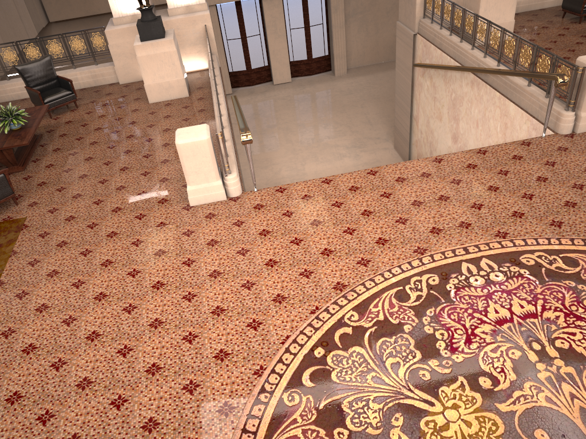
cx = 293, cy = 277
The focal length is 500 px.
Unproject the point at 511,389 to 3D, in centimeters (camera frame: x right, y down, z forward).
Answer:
(157, 81, 362)

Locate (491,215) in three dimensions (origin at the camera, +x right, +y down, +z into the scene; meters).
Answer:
(2.05, -0.64, 5.22)

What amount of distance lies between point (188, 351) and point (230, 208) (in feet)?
7.16

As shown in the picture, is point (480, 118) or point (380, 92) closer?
point (480, 118)

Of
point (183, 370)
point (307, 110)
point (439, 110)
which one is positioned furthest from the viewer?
point (307, 110)

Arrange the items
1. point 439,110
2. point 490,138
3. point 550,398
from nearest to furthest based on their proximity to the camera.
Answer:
1. point 550,398
2. point 490,138
3. point 439,110

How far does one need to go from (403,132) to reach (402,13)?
2.52m

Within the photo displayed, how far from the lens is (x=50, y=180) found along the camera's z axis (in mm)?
6979

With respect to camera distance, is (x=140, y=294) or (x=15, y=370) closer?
(x=15, y=370)

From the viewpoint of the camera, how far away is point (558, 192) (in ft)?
17.6

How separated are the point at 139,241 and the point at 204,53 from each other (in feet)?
18.6

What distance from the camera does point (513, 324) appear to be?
408cm

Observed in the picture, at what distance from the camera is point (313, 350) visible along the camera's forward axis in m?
4.11

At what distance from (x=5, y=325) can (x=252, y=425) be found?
2.75 m

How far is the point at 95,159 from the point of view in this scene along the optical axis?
24.1 feet

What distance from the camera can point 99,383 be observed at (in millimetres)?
4094

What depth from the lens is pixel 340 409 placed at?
366 centimetres

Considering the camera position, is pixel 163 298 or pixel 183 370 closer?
pixel 183 370

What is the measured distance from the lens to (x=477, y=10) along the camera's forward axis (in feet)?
29.0

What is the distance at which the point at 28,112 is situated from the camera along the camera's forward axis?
788 centimetres

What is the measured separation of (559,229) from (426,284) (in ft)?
5.02

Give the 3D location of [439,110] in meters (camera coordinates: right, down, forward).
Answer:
(2.83, -3.23, 9.75)

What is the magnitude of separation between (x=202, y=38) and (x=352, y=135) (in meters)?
5.32
